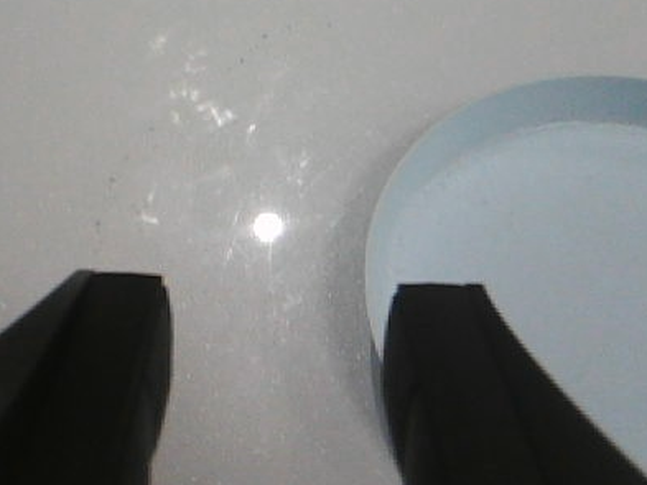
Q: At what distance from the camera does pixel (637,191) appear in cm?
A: From the viewpoint of this photo, pixel (637,191) is 31.9 centimetres away.
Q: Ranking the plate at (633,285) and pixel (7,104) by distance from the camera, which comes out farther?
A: Looking at the plate at (633,285) and pixel (7,104), the one further back is pixel (7,104).
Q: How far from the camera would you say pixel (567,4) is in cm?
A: From the lens, pixel (567,4) is about 37.1 centimetres away.
